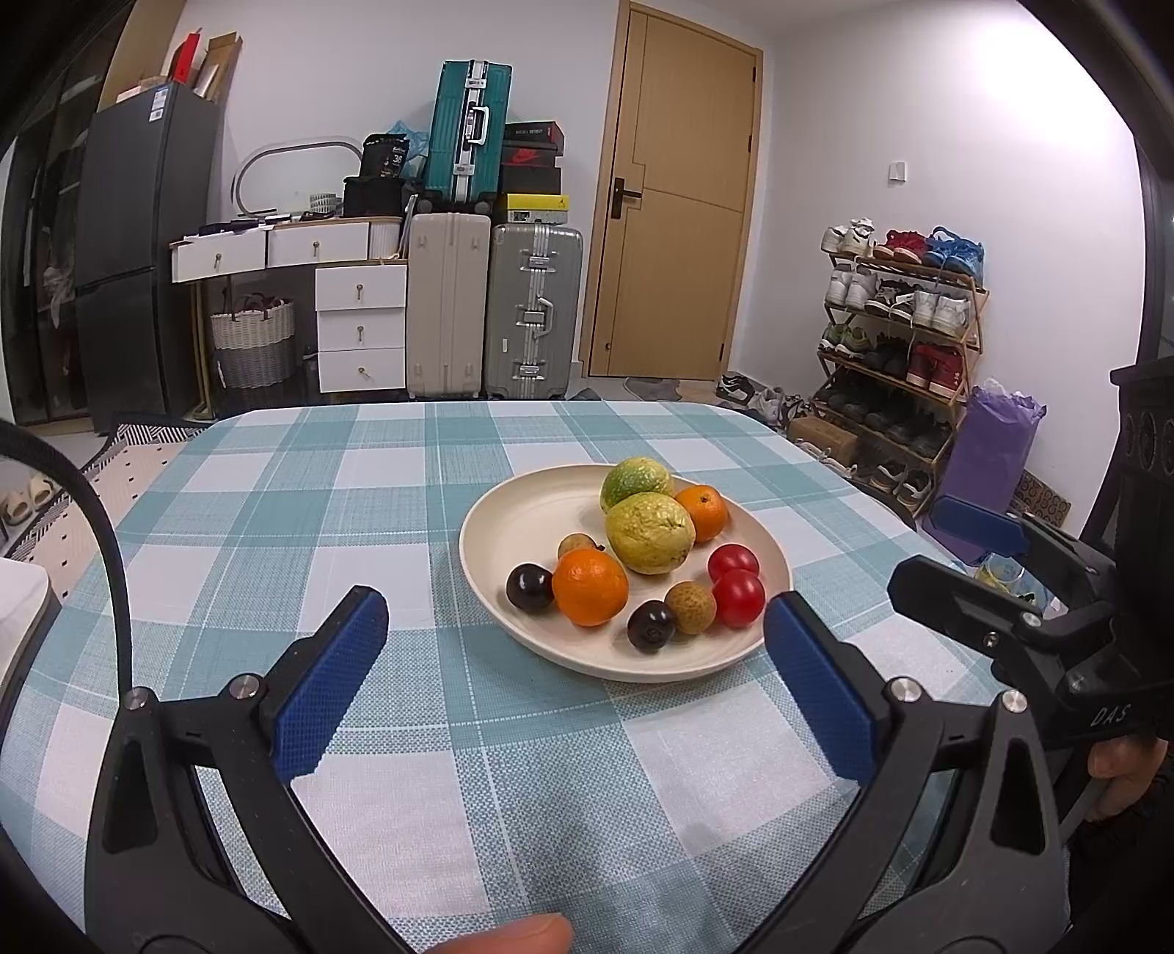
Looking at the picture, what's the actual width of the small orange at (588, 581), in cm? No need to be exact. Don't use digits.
four centimetres
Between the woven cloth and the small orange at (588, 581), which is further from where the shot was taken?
the small orange
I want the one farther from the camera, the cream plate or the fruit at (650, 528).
the cream plate
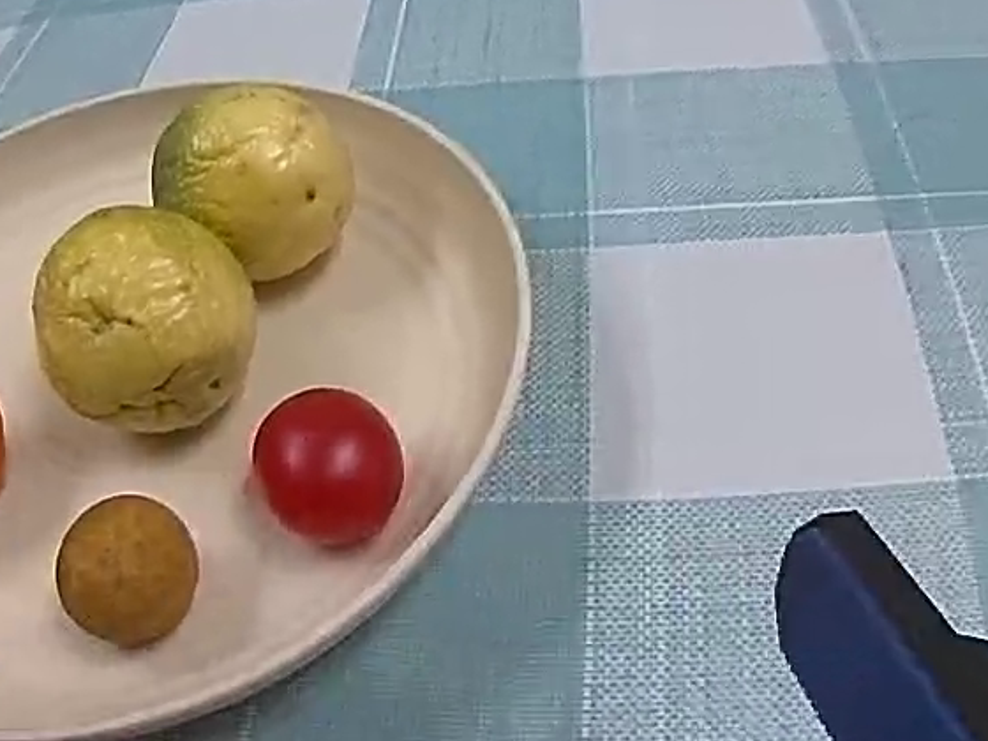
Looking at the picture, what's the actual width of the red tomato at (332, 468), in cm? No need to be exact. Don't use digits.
three centimetres
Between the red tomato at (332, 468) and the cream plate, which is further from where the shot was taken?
the cream plate
